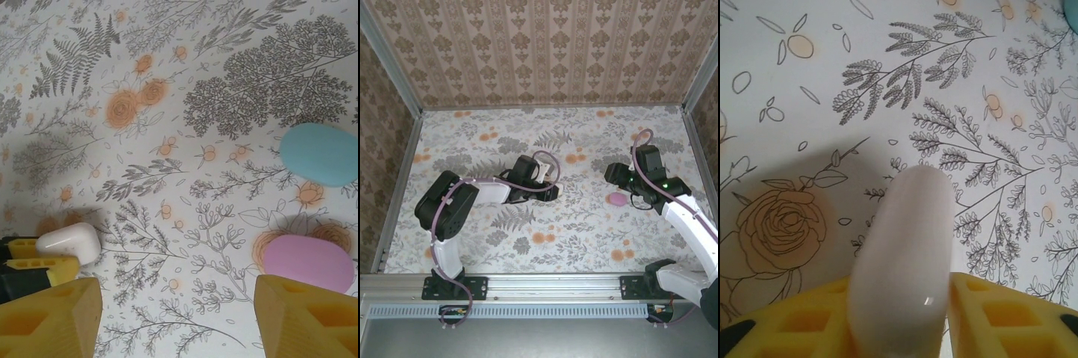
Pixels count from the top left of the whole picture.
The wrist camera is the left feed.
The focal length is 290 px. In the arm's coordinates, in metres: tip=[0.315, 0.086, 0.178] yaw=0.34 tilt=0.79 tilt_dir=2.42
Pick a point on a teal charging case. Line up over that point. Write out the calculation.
Teal charging case: at (323, 154)
Spot straight below the gripper: (260, 263)
Gap right in the picture ≈ 0.051 m
Gap up in the picture ≈ 0.075 m
Picture right, in the arm's axes = (cos(yaw), sin(yaw)) = (cos(0.34), sin(0.34)) = (0.943, 0.333)
Picture up, in the arm's axes = (-sin(yaw), cos(yaw)) = (-0.333, 0.943)
Move = gap right * picture right + gap up * picture up = 0.051 * (0.943, 0.333) + 0.075 * (-0.333, 0.943) = (0.023, 0.088) m
Goal = tip + move = (0.315, 0.086) + (0.023, 0.088) = (0.338, 0.174) m
Distance to move = sqrt(0.023^2 + 0.088^2) = 0.091 m
Lined up before the move (within 0.02 m)? 0.091 >= 0.02, so no
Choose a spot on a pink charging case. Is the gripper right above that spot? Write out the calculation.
Pink charging case: at (308, 264)
Spot straight below the gripper: (260, 263)
Gap right in the picture ≈ 0.033 m
Gap up in the picture ≈ -0.001 m
Picture right, in the arm's axes = (cos(yaw), sin(yaw)) = (cos(0.34), sin(0.34)) = (0.943, 0.333)
Picture up, in the arm's axes = (-sin(yaw), cos(yaw)) = (-0.333, 0.943)
Move = gap right * picture right + gap up * picture up = 0.033 * (0.943, 0.333) + (-0.001) * (-0.333, 0.943) = (0.031, 0.010) m
Goal = tip + move = (0.315, 0.086) + (0.031, 0.010) = (0.346, 0.096) m
Distance to move = sqrt(0.031^2 + 0.010^2) = 0.033 m
Lined up (within 0.02 m)? 0.033 >= 0.02, so no
